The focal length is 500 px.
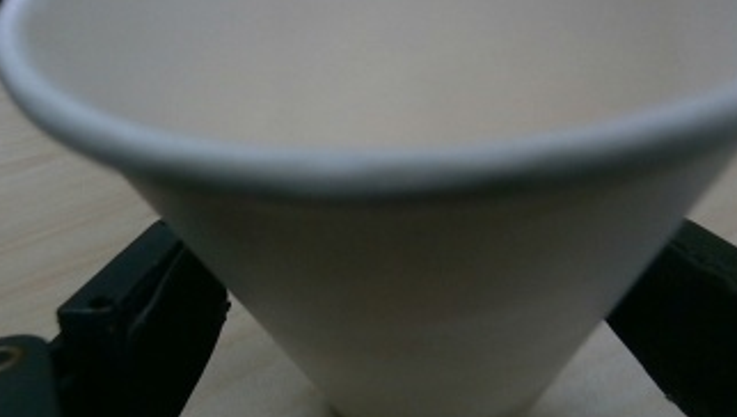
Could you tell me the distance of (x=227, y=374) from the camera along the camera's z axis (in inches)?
5.49

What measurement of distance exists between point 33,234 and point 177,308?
5.65 inches

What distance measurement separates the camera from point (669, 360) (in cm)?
8.0

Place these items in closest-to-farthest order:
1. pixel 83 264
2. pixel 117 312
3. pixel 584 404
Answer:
pixel 117 312 → pixel 584 404 → pixel 83 264

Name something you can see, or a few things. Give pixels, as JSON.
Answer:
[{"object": "white paper cup", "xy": [429, 205]}]

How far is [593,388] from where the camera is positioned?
0.126 m

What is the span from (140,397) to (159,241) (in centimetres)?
2.4

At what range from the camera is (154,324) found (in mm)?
71

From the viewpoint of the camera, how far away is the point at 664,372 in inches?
3.20

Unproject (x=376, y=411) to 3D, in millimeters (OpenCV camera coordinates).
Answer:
(1, 32, 79)

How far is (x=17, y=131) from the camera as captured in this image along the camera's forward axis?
0.231 metres

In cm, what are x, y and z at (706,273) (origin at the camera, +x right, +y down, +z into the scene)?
(4.9, 0.9, 7.1)

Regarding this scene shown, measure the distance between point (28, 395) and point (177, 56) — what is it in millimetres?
45

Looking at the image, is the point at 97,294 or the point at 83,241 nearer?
the point at 97,294

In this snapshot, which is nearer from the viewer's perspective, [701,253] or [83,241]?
[701,253]

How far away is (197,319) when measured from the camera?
85 mm

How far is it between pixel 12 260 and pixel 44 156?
5.8 centimetres

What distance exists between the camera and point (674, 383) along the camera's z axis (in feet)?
0.261
